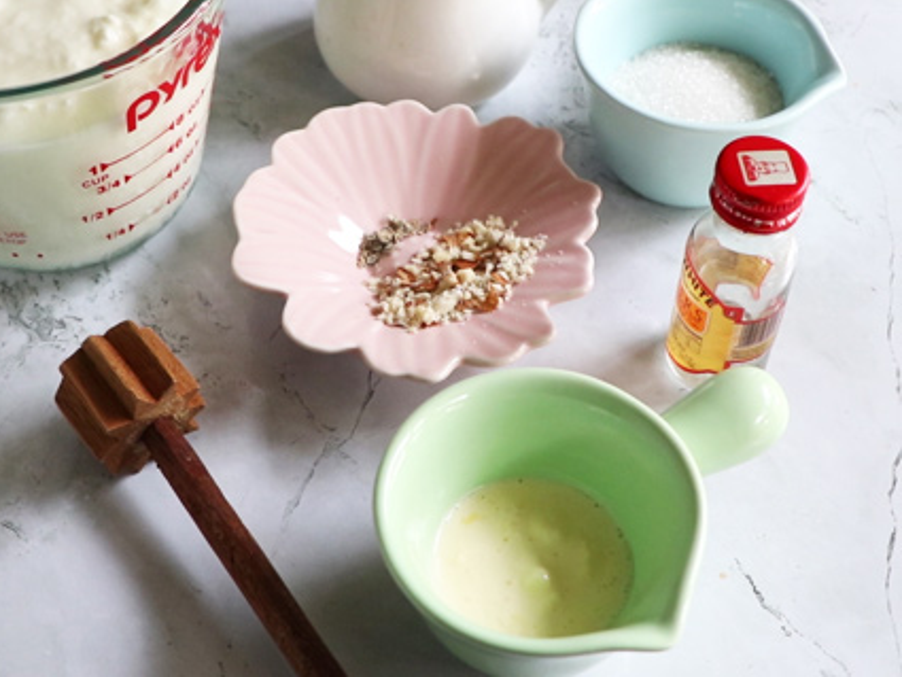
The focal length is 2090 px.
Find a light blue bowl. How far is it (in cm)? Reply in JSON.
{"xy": [701, 20], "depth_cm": 62.0}
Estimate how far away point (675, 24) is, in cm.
62.2
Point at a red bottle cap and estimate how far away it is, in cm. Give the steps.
Position in the image: (758, 185)
Opposite edges: (752, 232), (767, 139)
Apparent size = √((767 − 752)² + (232 − 139)²) = 94 px
Physical size ≈ 2.3 cm
Distance from the camera = focal length × physical size ÷ apparent size = 2090 × 2.3 ÷ 94 = 51.1 cm
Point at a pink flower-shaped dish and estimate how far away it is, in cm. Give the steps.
Position in the image: (412, 187)
Opposite edges: (238, 230), (595, 226)
Apparent size = √((595 − 238)² + (230 − 226)²) = 357 px
Physical size ≈ 10.1 cm
Distance from the camera = focal length × physical size ÷ apparent size = 2090 × 10.1 ÷ 357 = 59.1 cm
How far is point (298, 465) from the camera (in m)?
0.557
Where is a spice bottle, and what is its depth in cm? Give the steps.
Position in the image: (739, 262)
Opposite edges: (697, 383), (773, 139)
Apparent size = √((773 − 697)² + (383 − 139)²) = 256 px
Physical size ≈ 6.7 cm
Distance from the camera = focal length × physical size ÷ apparent size = 2090 × 6.7 ÷ 256 = 54.7 cm
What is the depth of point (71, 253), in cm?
59.1
